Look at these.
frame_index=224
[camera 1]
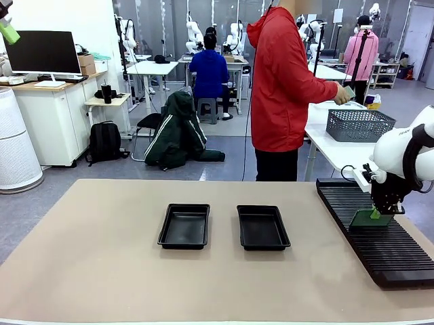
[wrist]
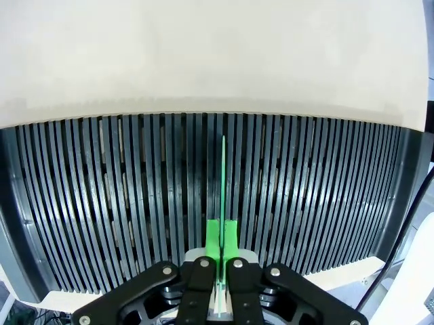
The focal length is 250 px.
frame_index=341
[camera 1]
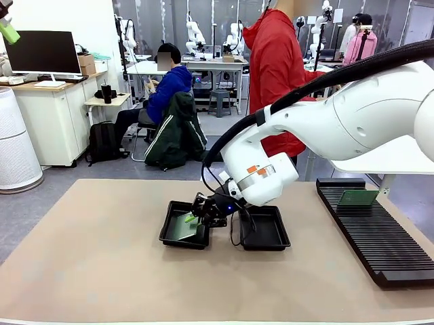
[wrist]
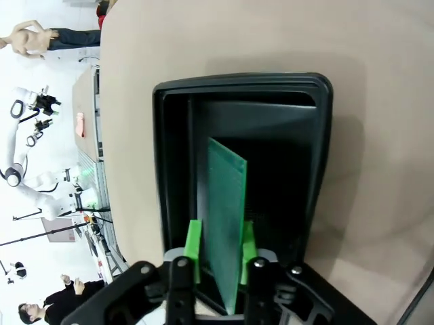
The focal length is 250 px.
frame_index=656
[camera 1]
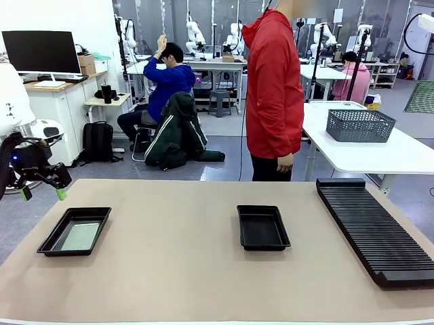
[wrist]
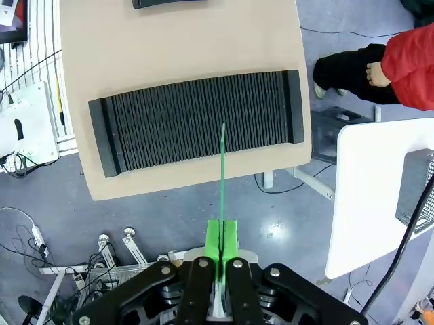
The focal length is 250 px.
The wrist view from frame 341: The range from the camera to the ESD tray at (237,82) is 5.1 in.
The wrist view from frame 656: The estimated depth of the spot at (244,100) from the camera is 21.3 in.
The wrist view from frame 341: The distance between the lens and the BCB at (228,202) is 5.8 in.
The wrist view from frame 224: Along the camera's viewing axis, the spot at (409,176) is 8.8 in out.
